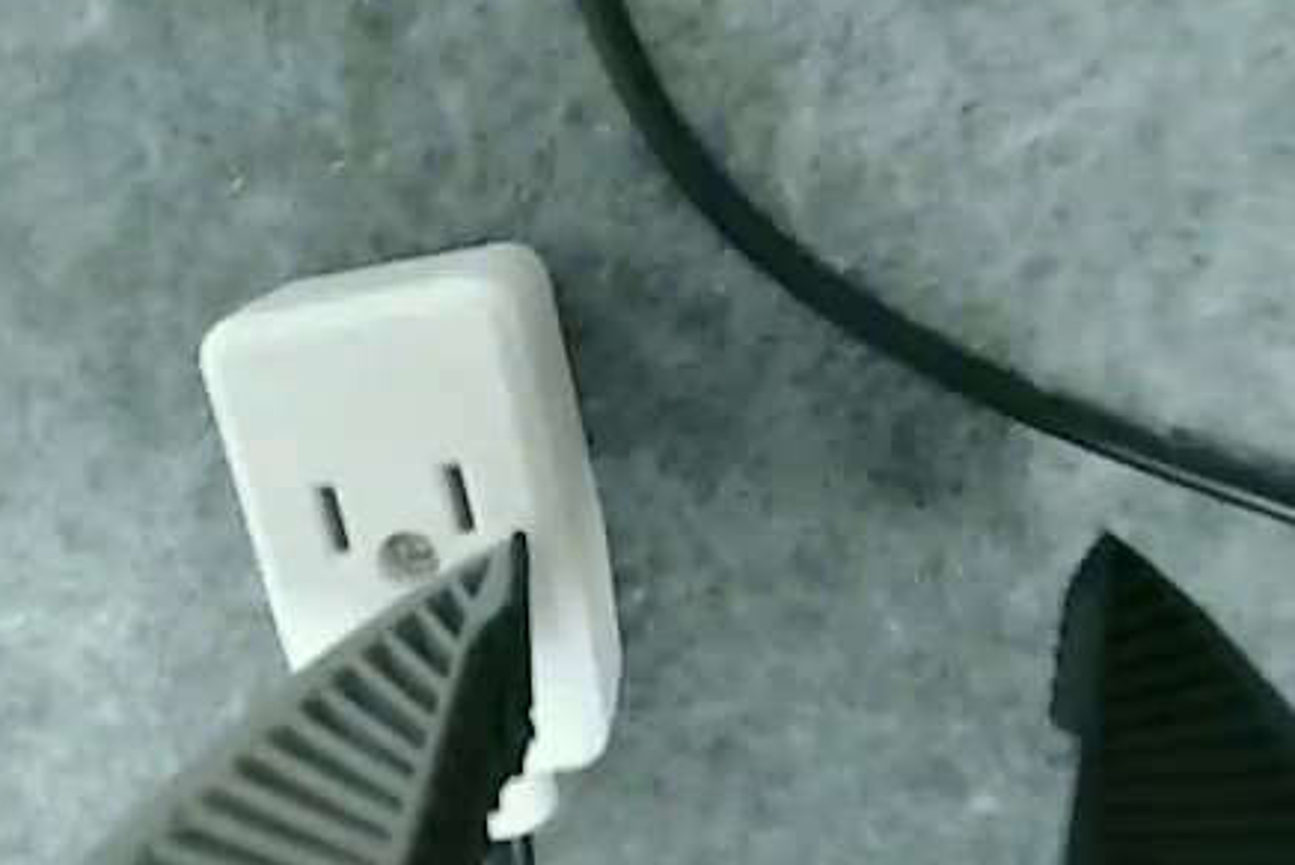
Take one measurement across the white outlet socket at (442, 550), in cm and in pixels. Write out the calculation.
Actual size ≈ 3.4 cm
Edge pixels: (268, 590), (601, 515)
Size in pixels = √((601 − 268)² + (590 − 515)²) = 341 px
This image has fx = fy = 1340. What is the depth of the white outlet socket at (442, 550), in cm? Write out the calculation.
Depth = focal length × actual size / size in pixels = 1340 × 3.4 / 341 = 13.4 cm
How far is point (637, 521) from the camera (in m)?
0.14
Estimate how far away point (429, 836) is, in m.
0.09
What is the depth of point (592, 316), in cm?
13.8
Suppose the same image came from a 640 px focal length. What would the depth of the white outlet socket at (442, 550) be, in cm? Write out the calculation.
Depth = focal length × actual size / size in pixels = 640 × 3.4 / 341 = 6.4 cm
